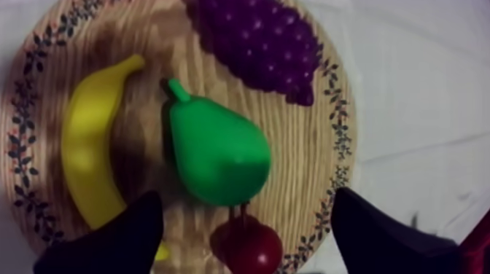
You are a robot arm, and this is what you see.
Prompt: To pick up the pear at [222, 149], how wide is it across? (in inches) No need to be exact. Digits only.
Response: 3

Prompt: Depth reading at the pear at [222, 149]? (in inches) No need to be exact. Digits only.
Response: 7

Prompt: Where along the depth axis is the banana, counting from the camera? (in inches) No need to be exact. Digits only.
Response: 7

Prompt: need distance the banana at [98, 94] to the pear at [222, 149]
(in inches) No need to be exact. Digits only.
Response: 4

